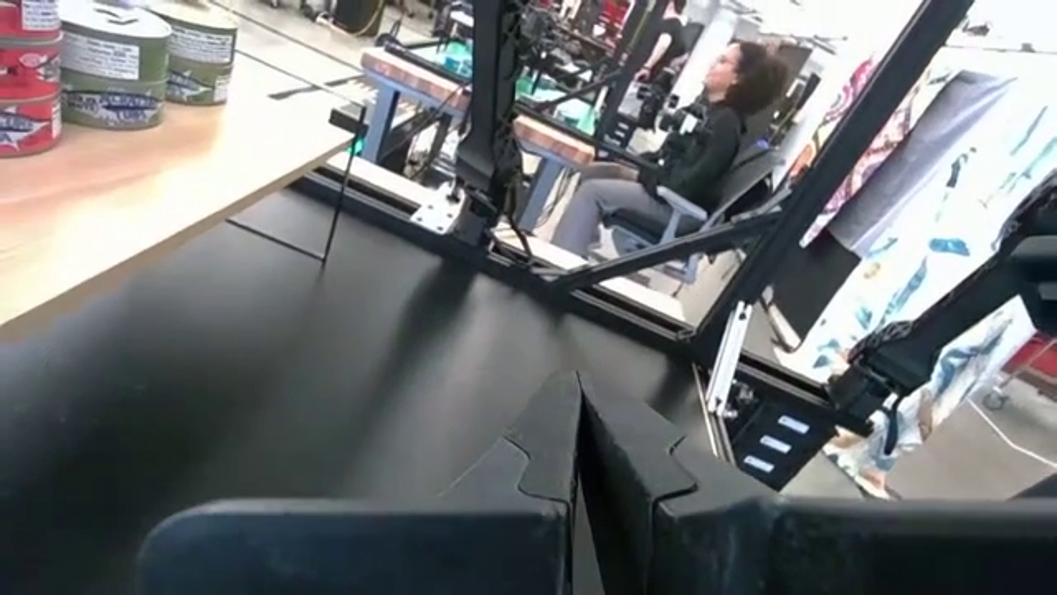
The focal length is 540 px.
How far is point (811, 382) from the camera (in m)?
0.800
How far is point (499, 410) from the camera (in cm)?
50.2
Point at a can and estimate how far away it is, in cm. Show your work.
Position in the image: (30, 118)
Edges: (27, 100), (32, 154)
Size in pixels = √((32 − 27)² + (154 − 100)²) = 54 px
True size ≈ 3.0 cm
Depth = focal length × true size ÷ size in pixels = 540 × 3.0 ÷ 54 = 30.0 cm
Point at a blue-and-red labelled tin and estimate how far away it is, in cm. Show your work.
Position in the image: (27, 57)
Edges: (30, 40), (30, 98)
Size in pixels = 98 − 40 = 58 px
True size ≈ 2.9 cm
Depth = focal length × true size ÷ size in pixels = 540 × 2.9 ÷ 58 = 27.0 cm
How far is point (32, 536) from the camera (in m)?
0.280
